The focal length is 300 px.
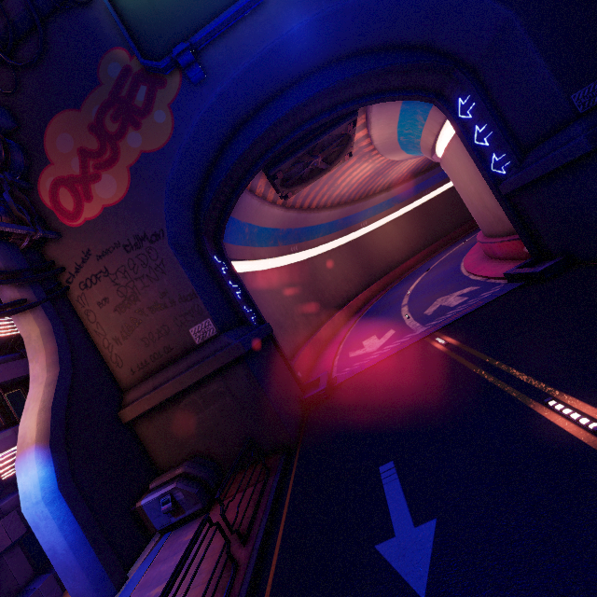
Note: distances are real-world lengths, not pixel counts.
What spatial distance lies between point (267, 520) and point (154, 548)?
4.30 metres

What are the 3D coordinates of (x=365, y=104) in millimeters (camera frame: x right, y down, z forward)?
(3207, -9351, 14352)

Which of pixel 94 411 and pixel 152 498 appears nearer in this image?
pixel 152 498

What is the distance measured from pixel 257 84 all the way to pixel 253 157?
338 cm

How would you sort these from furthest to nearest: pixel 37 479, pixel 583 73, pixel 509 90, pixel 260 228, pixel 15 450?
pixel 260 228 → pixel 509 90 → pixel 15 450 → pixel 583 73 → pixel 37 479

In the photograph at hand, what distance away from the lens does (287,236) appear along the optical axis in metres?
27.4

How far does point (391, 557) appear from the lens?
15.5 ft

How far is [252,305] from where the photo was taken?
50.5 feet

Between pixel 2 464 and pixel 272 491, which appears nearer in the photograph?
pixel 272 491

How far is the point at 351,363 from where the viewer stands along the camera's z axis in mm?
15969

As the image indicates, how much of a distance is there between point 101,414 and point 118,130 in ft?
32.9

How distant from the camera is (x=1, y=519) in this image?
8930 millimetres

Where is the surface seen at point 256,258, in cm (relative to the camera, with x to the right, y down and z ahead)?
(-307, -286, 2156)

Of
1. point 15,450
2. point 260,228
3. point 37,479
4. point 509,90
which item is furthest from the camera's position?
point 260,228

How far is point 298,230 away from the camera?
94.9 ft

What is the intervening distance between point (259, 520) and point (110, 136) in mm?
13202

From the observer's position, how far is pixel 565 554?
356cm

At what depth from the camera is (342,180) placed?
28500mm

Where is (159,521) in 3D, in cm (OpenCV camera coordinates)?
(-420, 674, 900)

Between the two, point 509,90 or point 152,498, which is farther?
point 509,90

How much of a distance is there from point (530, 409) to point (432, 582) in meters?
3.77

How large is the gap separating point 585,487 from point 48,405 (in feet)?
39.4

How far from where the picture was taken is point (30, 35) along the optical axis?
11.0 metres
